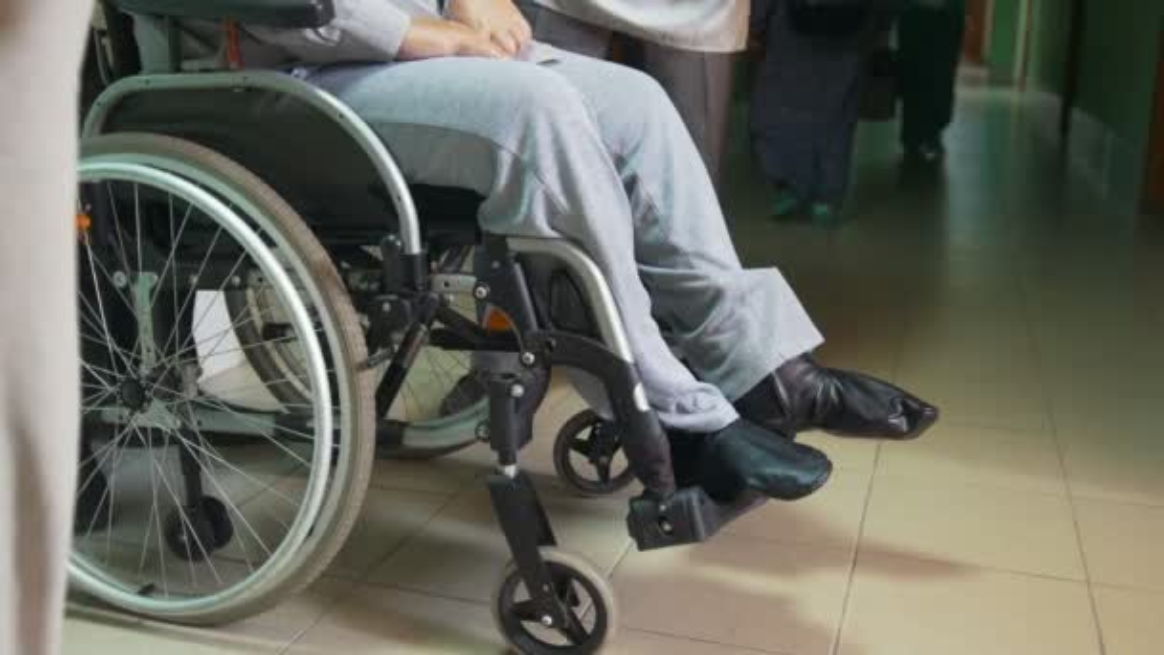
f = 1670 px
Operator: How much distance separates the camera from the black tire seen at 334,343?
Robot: 6.7ft
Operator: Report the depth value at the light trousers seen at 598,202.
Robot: 6.7ft
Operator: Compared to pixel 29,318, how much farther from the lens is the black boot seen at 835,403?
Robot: 2.4ft
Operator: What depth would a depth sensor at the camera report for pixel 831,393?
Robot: 7.4ft
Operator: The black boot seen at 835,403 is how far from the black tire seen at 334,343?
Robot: 2.2ft
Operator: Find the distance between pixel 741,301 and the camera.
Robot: 7.2ft
